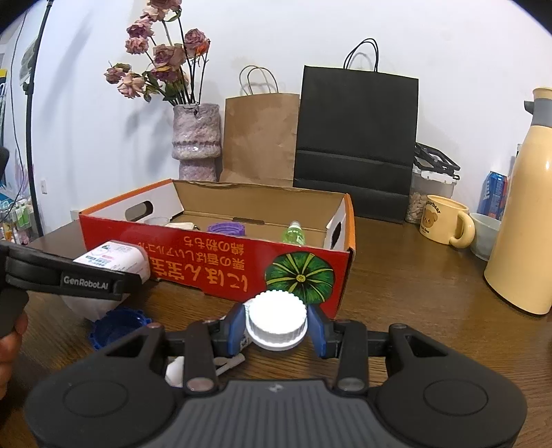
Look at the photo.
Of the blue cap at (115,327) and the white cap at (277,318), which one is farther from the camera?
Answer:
the blue cap
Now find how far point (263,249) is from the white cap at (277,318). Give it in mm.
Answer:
about 82 millimeters
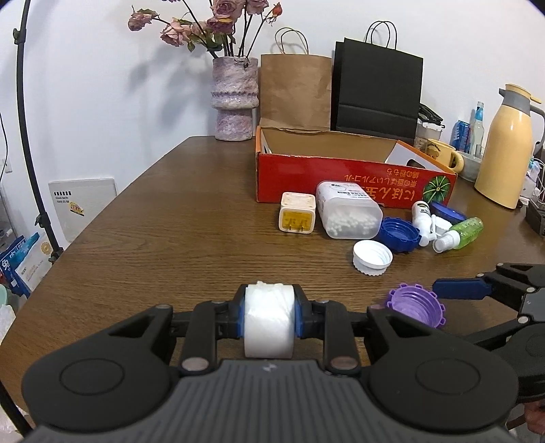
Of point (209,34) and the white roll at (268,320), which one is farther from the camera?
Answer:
point (209,34)
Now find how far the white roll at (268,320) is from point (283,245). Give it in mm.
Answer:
about 167 millimeters
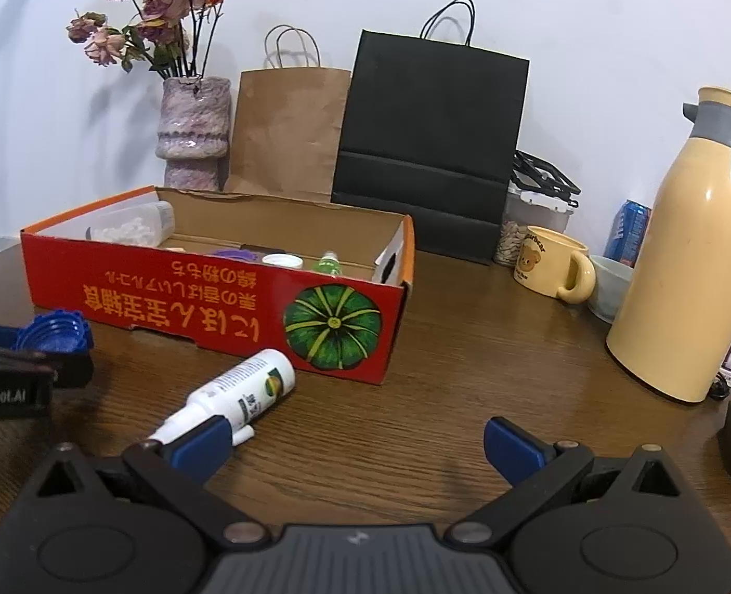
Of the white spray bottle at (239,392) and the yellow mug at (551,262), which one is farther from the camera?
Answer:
the yellow mug
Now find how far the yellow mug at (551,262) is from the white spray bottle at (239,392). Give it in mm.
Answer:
about 439 millimeters
